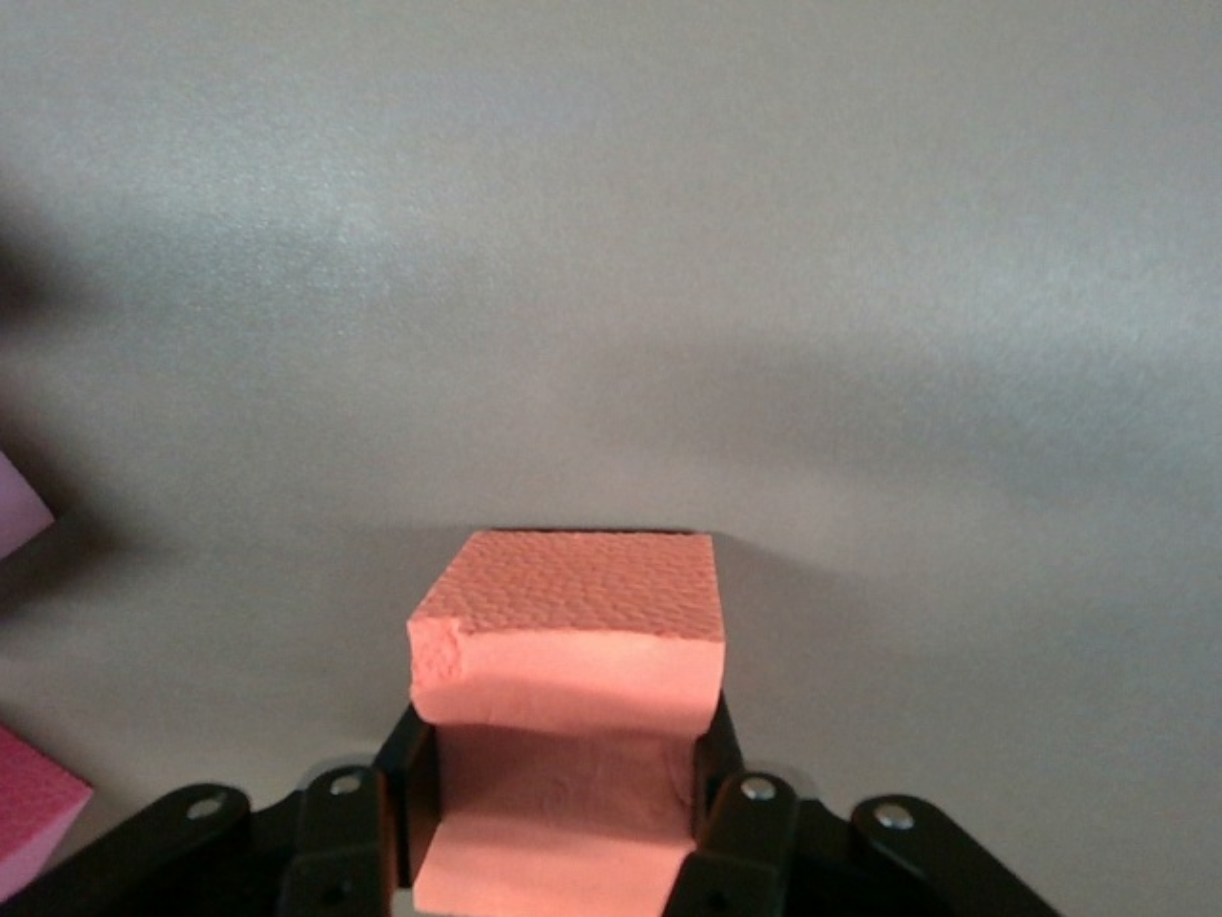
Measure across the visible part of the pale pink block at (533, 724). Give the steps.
True span ≈ 5.1 cm
Endpoints: (434, 724), (707, 724)
Apparent span = 707 − 434 = 273 px
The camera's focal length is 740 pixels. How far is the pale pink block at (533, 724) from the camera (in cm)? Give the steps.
Distance = focal length × true span / apparent span = 740 × 5.1 / 273 = 13.8 cm
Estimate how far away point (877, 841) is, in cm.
10.1
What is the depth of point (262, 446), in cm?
19.2
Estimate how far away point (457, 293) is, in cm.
18.1
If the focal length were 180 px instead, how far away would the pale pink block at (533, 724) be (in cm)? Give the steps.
Distance = focal length × true span / apparent span = 180 × 5.1 / 273 = 3.4 cm
